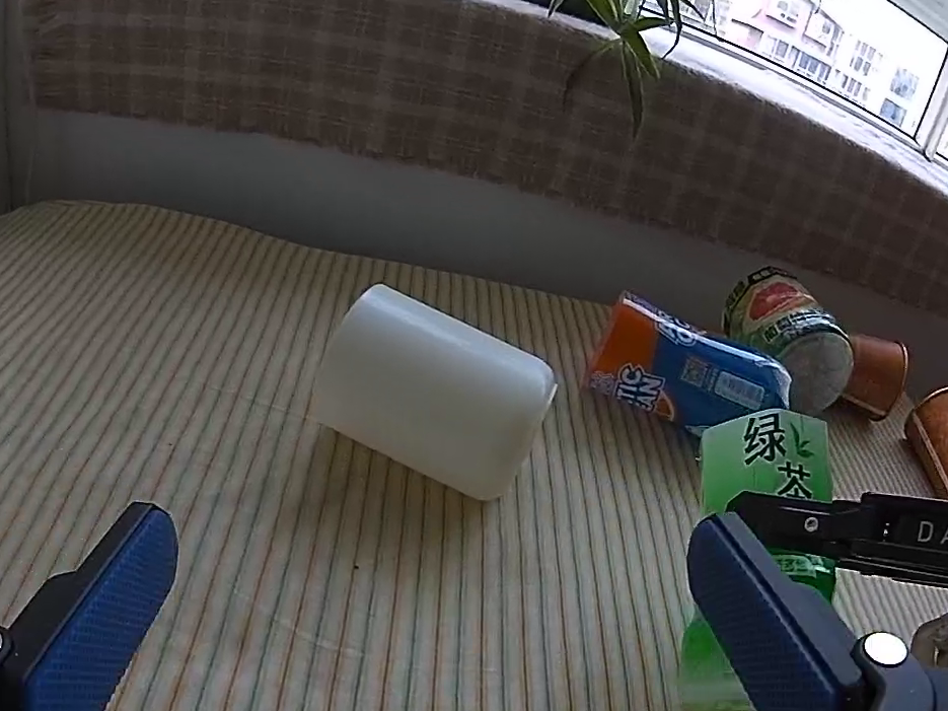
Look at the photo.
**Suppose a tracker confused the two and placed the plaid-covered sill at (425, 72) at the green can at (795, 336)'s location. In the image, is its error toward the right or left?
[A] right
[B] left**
[A]

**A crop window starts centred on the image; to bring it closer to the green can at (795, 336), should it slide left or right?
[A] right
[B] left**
[A]

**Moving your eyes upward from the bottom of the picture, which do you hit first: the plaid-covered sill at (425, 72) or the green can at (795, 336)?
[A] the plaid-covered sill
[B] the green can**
[B]

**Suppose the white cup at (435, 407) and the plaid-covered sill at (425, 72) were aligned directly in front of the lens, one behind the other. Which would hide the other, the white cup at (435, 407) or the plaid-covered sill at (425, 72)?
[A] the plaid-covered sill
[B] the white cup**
[B]

